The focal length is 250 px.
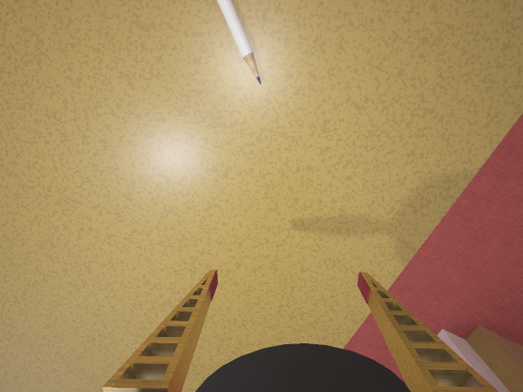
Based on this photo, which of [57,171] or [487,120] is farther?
[57,171]

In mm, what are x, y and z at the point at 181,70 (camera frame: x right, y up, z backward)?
(-69, 109, -216)

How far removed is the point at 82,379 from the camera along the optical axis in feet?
1.09

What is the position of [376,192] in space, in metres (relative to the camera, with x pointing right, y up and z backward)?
(0.110, 0.004, -0.233)

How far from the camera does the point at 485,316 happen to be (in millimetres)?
1261

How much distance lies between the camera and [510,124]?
0.21 meters

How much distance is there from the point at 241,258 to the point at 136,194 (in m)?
0.12

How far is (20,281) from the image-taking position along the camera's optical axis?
0.29 m

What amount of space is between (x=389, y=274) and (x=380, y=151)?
5.11 inches

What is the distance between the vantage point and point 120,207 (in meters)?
0.26

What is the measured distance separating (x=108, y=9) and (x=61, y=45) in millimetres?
54

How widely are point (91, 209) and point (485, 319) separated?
179.0 cm

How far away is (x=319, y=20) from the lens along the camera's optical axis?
0.20 m

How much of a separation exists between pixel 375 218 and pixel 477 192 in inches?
47.75

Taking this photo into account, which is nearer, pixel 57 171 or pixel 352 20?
pixel 352 20

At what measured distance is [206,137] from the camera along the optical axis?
0.23 m

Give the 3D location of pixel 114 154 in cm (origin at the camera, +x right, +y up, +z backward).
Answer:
(-14.2, 4.0, -24.3)

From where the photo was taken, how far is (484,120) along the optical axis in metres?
0.21

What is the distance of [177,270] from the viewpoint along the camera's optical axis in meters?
0.28

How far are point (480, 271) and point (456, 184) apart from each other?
1379 mm
